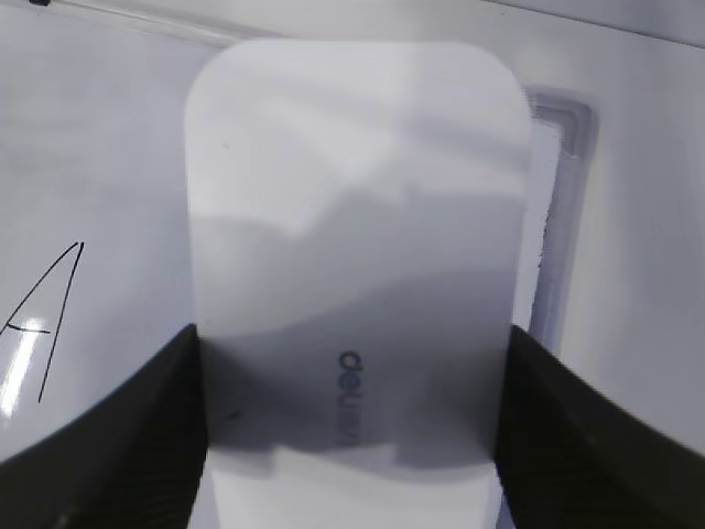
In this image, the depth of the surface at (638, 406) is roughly 38.9 centimetres.
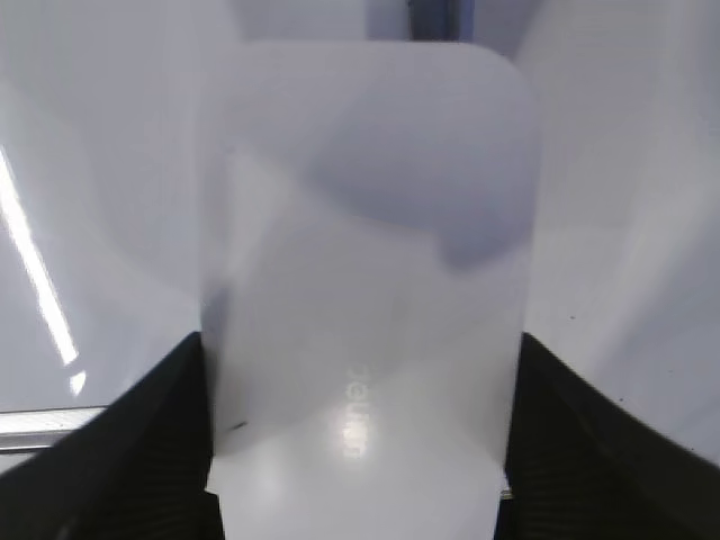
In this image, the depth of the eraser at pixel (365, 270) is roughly 9.9 centimetres.
